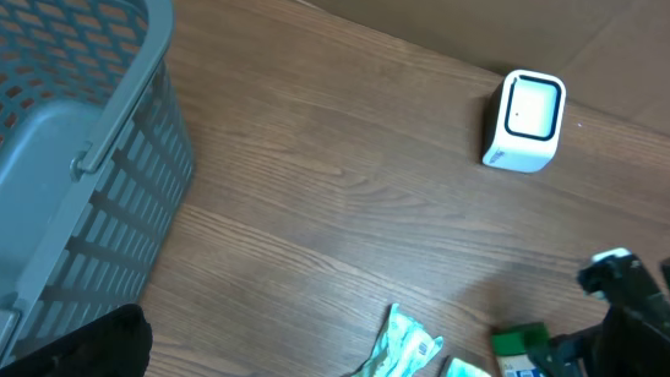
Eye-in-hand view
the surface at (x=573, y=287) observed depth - 53.9 cm.
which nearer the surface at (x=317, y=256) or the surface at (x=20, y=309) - The surface at (x=20, y=309).
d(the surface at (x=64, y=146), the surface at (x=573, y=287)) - 72.0 cm.
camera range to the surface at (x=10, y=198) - 51.3 cm.
